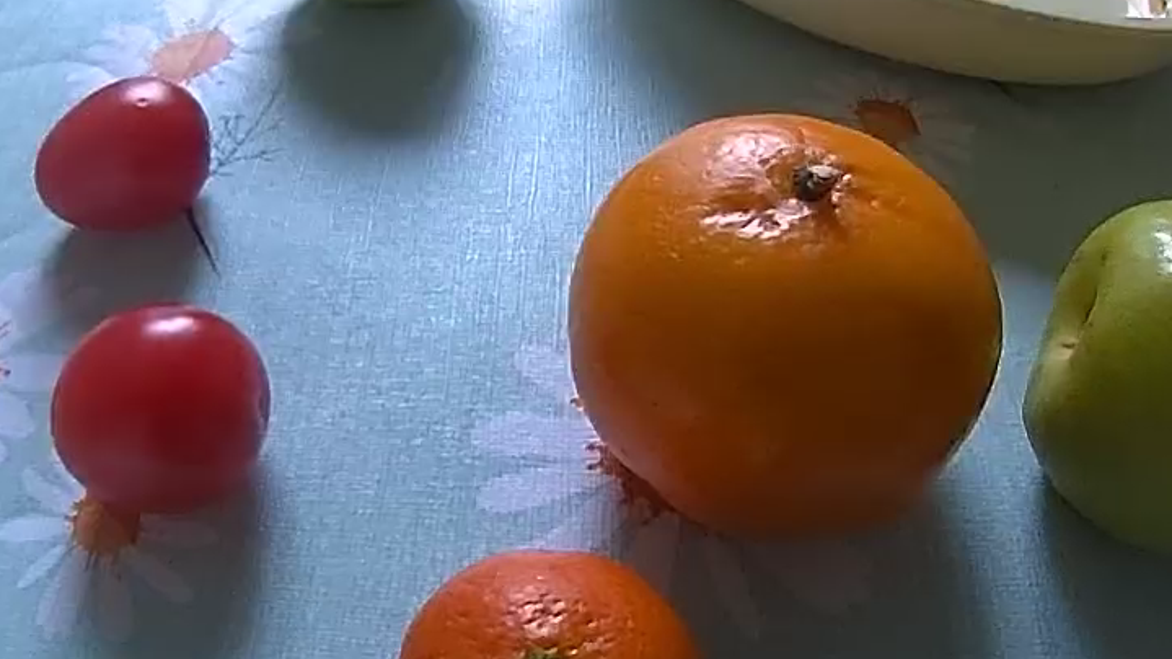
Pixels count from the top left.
Tell me which is wider in reality: the small red fruit at 127,154 or the tangerine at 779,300.
tangerine
To get the small red fruit at 127,154 over to the tangerine, would it have to go right or left in the image?
right
The small red fruit at 127,154 won't move. To reach it, does the tangerine go up or down in the image?
up
What depth direction, closer to the camera or farther from it, takes the small red fruit at 127,154 to the tangerine?
closer
